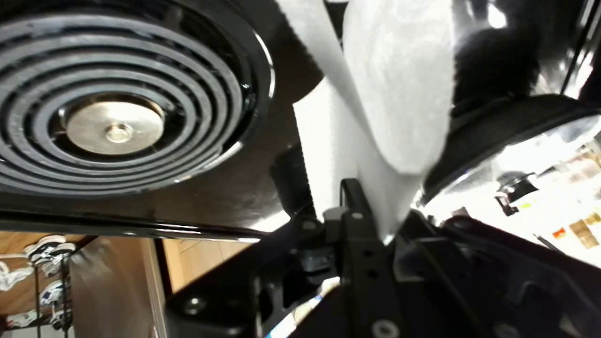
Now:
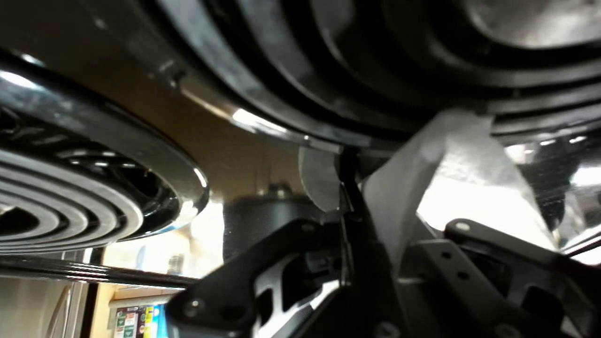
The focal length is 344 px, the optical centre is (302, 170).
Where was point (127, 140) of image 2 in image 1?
[237, 24]
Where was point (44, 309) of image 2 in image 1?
out of view
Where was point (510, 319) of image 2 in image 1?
on the gripper
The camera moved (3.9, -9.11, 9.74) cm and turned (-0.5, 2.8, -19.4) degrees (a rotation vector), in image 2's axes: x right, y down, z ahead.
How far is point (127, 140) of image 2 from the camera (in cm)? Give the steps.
Match in image 1: (237, 24)
Lens distortion: small
Corrected for the turn = (237, 24) rotated by (0.5, -2.8, 19.4) degrees = (273, 3)
Parallax in x = 273 − 127 = 146 px
Pixels from centre = 273 − 302 = -29 px
Depth = (focal length × move right − pixels from centre × move ahead) / parallax = (344 × 3.9 − (-29) × 9.74) / 146 = (1341.6 − (-282.46)) / 146 = 1624.06 / 146 = 11.1 cm
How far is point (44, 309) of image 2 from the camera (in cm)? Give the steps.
Match in image 1: out of view, so can't triangulate
Depth by eye ≈ 177.3 cm
